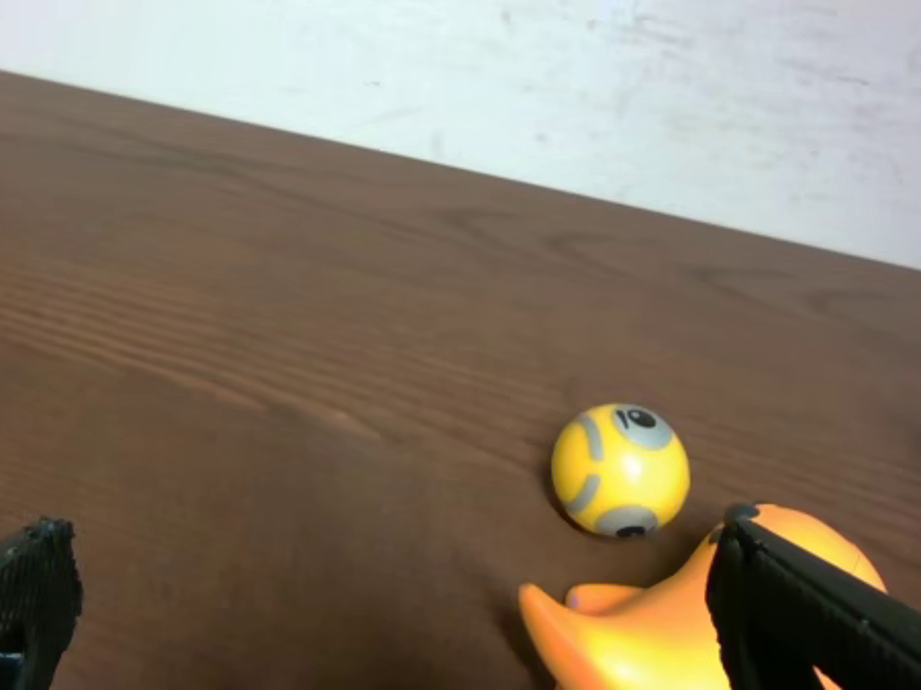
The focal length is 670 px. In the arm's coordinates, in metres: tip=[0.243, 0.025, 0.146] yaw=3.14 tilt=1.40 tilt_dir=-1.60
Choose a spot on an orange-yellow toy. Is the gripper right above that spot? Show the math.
Orange-yellow toy: pixel (632, 637)
Spot straight below the gripper: below the image
Error right in the image ≈ 0.094 m
Error up in the image ≈ 0.050 m
Image right, in the arm's axes = (cos(yaw), sin(yaw)) = (cos(3.14), sin(3.14)) = (-1.000, 0.002)
Image up, in the arm's axes = (-sin(yaw), cos(yaw)) = (-0.002, -1.000)
Move = error right × image right + error up × image up = 0.094 × (-1.000, 0.002) + 0.050 × (-0.002, -1.000) = (-0.094, -0.050) m
Goal = tip + move = (0.243, 0.025) + (-0.094, -0.050) = (0.149, -0.025) m
Length of the move = √((-0.094)² + (-0.050)²) = 0.106 m
Lined up (within 0.02 m)? 0.106 ≥ 0.02, so no
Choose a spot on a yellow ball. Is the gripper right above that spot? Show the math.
Yellow ball: pixel (617, 454)
Spot straight below the gripper: below the image
Error right in the image ≈ 0.115 m
Error up in the image ≈ 0.132 m
Image right, in the arm's axes = (cos(yaw), sin(yaw)) = (cos(3.14), sin(3.14)) = (-1.000, 0.002)
Image up, in the arm's axes = (-sin(yaw), cos(yaw)) = (-0.002, -1.000)
Move = error right × image right + error up × image up = 0.115 × (-1.000, 0.002) + 0.132 × (-0.002, -1.000) = (-0.115, -0.132) m
Goal = tip + move = (0.243, 0.025) + (-0.115, -0.132) = (0.128, -0.107) m
Length of the move = √((-0.115)² + (-0.132)²) = 0.175 m
Lined up (within 0.02 m)? 0.175 ≥ 0.02, so no
